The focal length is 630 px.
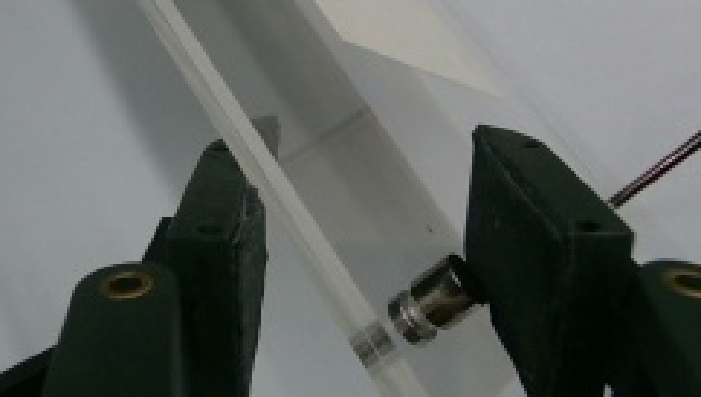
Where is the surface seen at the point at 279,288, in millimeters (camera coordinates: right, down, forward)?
(-25, 31, 221)

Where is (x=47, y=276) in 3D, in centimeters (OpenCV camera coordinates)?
(-9.7, 2.5, 19.8)

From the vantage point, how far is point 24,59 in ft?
0.76

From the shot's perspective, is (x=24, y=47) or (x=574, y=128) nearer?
(x=24, y=47)

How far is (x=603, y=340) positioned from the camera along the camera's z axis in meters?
0.08

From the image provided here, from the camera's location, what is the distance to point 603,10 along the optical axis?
36.4 cm

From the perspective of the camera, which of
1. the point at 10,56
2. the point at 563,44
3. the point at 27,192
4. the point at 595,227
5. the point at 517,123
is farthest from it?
the point at 563,44

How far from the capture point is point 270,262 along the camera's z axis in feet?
0.73

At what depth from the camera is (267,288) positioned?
0.720 feet

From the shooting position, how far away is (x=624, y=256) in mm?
74

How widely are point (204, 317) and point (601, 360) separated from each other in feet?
0.16

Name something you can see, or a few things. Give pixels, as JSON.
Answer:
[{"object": "small metal stud", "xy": [435, 302]}]

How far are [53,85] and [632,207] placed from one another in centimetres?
25.3

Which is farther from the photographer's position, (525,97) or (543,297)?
(525,97)

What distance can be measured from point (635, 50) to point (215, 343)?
342mm

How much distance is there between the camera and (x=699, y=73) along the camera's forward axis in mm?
361

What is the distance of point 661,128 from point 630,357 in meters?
0.29

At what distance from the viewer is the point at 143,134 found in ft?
0.76
